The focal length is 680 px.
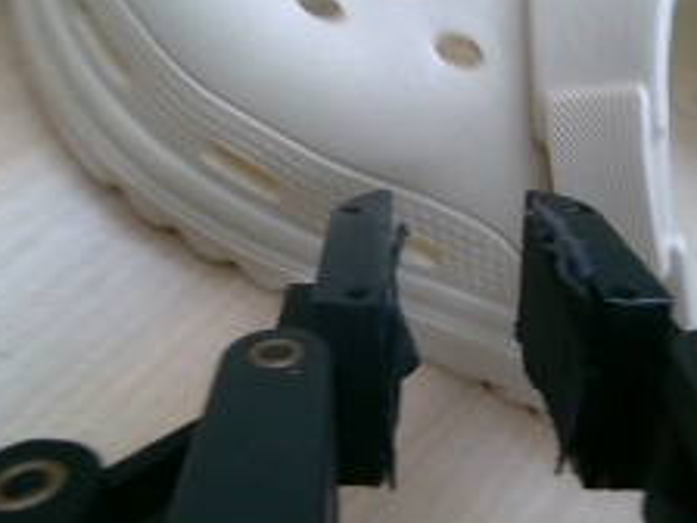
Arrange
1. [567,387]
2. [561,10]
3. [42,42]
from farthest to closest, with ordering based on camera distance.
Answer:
[42,42] > [561,10] > [567,387]

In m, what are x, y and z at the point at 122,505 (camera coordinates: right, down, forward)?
(-0.021, 0.023, 0.065)

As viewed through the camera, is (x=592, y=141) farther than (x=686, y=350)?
Yes

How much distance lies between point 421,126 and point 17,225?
0.103 m

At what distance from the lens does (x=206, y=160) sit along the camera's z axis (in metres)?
0.125

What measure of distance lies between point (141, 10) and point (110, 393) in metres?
0.083

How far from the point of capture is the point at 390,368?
7.6 cm

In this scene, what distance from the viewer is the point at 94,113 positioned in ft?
0.465

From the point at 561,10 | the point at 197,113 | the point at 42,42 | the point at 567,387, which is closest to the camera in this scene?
the point at 567,387

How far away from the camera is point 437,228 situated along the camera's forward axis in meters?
0.110

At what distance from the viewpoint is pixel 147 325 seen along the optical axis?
16.0cm

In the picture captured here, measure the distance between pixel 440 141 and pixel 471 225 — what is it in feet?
0.048

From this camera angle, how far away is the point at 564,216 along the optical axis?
0.089 m

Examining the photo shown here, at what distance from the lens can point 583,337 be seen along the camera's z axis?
0.073 meters

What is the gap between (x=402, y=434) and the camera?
0.568ft

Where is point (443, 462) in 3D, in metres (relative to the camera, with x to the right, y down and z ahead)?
(0.025, 0.052, 0.174)

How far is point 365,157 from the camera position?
10.7cm

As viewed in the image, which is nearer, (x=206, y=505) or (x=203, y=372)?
(x=206, y=505)

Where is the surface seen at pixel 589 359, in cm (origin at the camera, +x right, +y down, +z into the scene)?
(2.6, 1.1, 7.2)

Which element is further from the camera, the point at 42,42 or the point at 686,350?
the point at 42,42

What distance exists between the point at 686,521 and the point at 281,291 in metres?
0.121

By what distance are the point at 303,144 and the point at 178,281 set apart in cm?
6.9

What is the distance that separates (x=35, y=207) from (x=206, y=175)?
5.6cm
